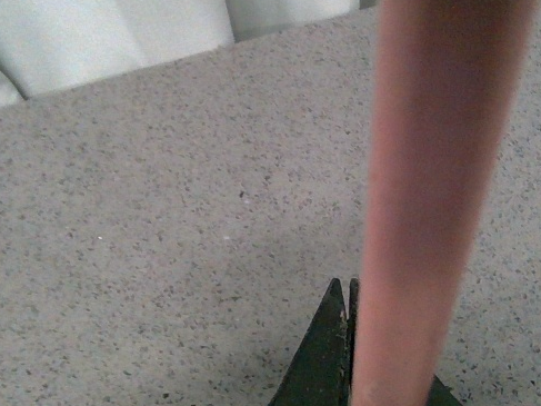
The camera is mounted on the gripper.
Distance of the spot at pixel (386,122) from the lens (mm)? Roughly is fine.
Around 55 millimetres.
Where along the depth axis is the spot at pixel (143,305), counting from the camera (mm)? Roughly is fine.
Around 250 millimetres.
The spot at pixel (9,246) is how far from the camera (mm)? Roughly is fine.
Around 279 millimetres.
